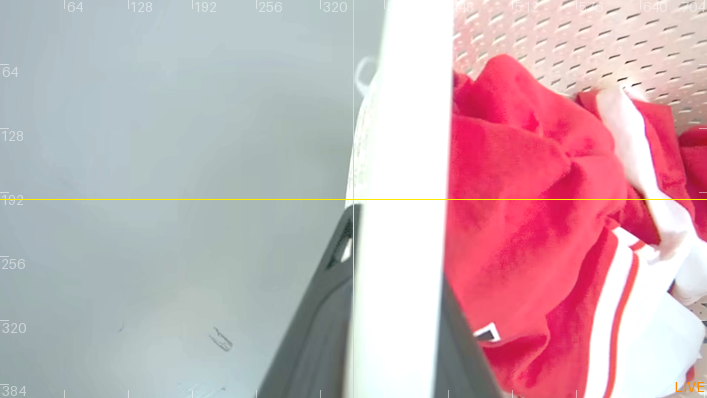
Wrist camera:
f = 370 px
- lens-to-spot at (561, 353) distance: 16 centimetres
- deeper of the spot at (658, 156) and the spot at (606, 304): The spot at (658, 156)
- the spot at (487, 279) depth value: 12 centimetres
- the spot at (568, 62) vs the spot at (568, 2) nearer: The spot at (568, 2)
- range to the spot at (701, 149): 19 centimetres
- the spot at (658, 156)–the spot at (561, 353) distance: 13 centimetres
